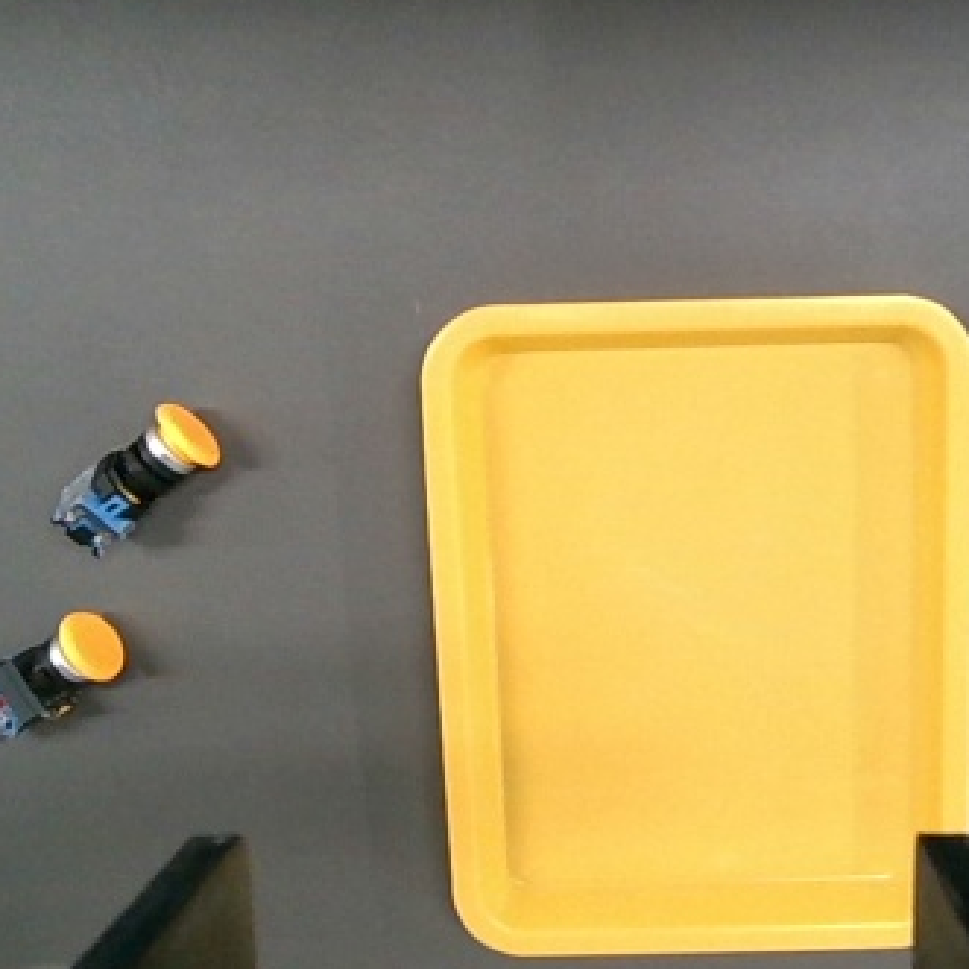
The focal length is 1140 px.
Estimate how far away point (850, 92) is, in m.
0.547
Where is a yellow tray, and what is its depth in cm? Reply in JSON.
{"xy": [701, 502], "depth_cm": 57.5}
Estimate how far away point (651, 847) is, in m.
0.603
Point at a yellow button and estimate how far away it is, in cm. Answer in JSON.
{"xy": [188, 434], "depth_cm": 55.8}
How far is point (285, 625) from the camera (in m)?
0.593
